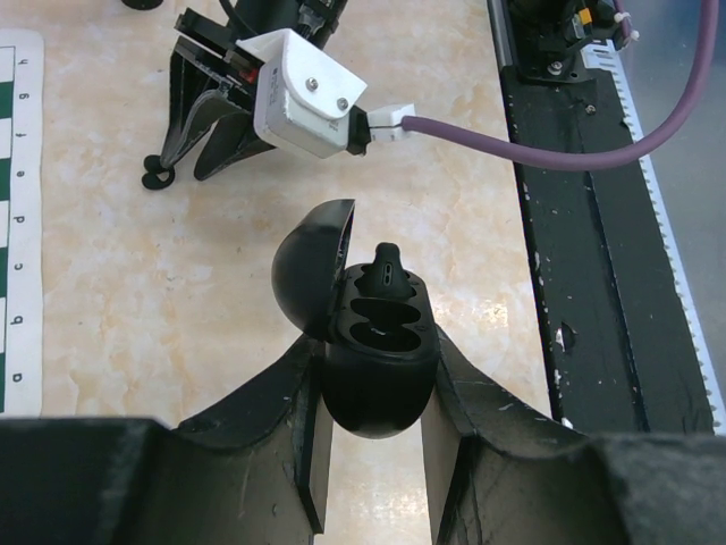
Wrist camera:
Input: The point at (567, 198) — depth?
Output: The point at (567, 198) sits about 41.1 cm away.
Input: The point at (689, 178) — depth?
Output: The point at (689, 178) sits about 43.6 cm away.
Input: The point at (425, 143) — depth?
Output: The point at (425, 143) sits about 41.9 cm away.
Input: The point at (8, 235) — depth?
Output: The point at (8, 235) sits about 33.6 cm away.
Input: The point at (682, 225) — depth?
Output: The point at (682, 225) sits about 41.2 cm away.
